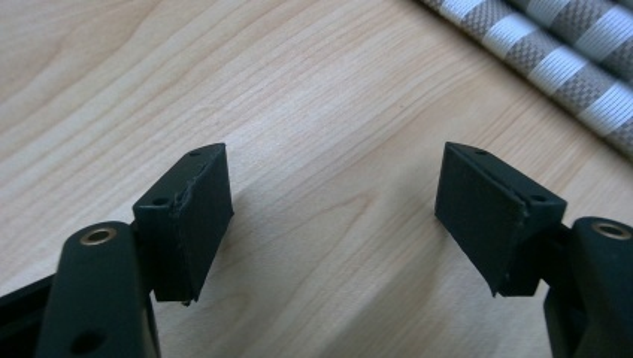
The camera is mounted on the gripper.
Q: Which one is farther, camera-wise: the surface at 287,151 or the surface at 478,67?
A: The surface at 478,67.
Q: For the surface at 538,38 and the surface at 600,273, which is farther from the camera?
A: The surface at 538,38.
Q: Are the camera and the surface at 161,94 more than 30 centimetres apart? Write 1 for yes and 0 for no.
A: 0
